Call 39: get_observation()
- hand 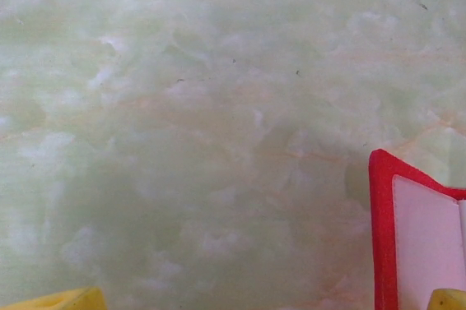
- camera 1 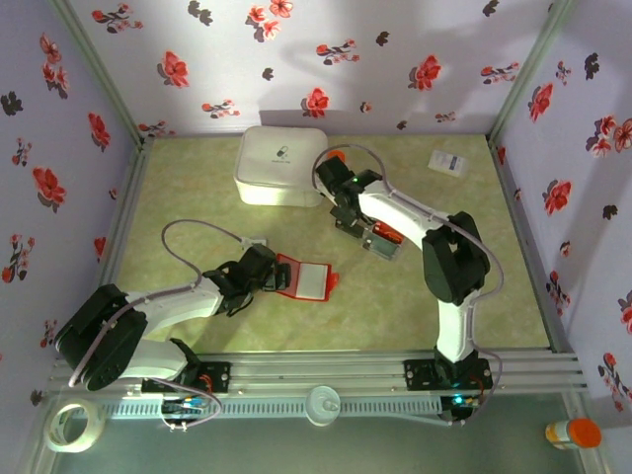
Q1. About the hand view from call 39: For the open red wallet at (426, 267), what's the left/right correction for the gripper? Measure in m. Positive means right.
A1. 0.052

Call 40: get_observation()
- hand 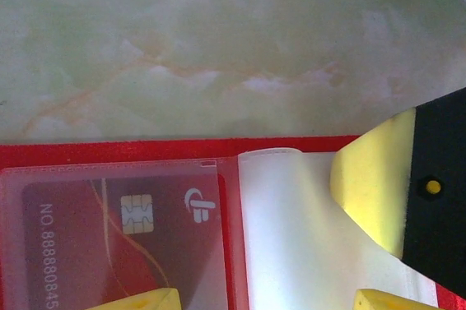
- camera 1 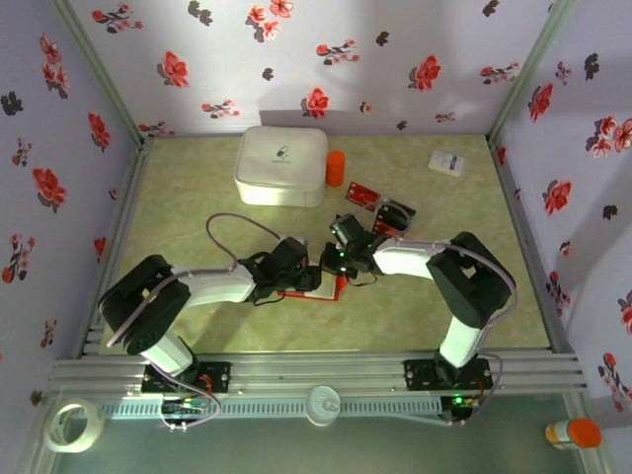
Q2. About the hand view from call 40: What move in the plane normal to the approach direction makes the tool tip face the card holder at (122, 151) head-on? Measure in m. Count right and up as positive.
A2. (-0.043, 0.034)

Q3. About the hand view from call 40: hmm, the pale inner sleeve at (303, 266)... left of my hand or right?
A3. right

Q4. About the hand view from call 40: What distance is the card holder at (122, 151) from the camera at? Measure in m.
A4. 0.095

